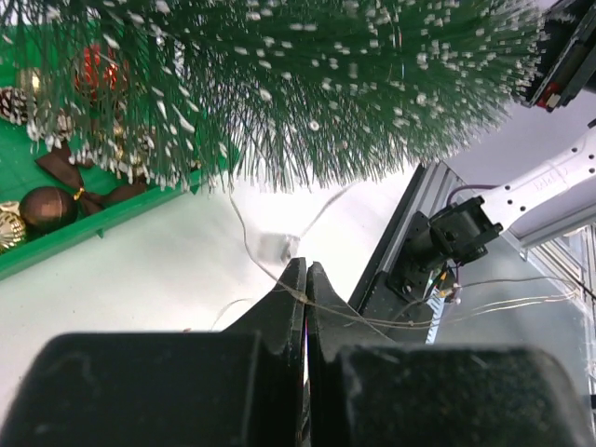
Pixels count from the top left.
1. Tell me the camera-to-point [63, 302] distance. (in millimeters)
349 mm.
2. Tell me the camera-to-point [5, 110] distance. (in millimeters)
380 mm.
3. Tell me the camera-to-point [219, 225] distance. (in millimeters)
476 mm.
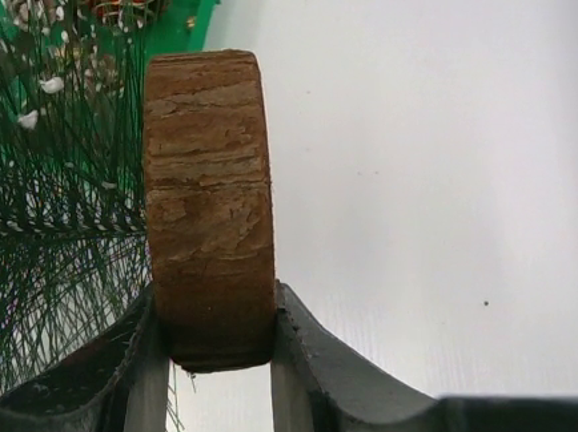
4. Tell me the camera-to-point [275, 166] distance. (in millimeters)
441 mm.
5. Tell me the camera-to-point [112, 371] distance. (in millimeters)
81 mm.
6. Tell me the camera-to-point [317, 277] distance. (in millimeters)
421 mm.
